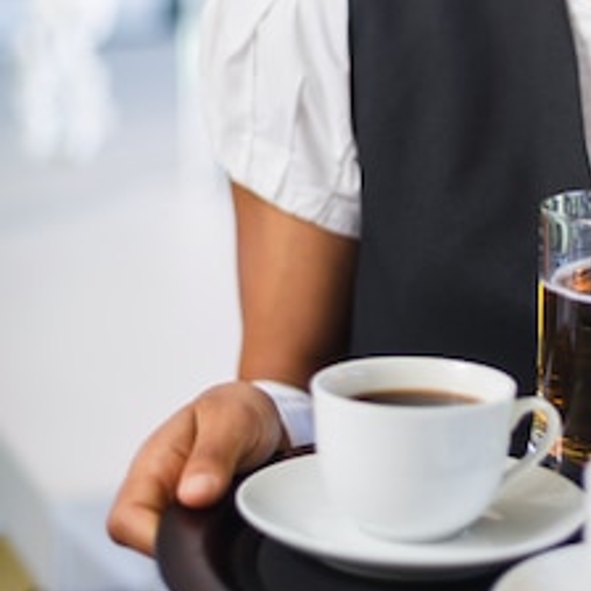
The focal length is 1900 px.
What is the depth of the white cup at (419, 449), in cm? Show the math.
Edges: (314, 438), (561, 438)
Actual size ≈ 11.5 cm
Size in pixels = 561 - 314 = 247 px
Depth = focal length · actual size / size in pixels = 1900 · 11.5 / 247 = 88.5 cm
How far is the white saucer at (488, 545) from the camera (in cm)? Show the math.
Edges: (234, 506), (582, 527)
Actual size ≈ 16.9 cm
Size in pixels = √((582 - 234)² + (527 - 506)²) = 349 px
Depth = focal length · actual size / size in pixels = 1900 · 16.9 / 349 = 92.0 cm
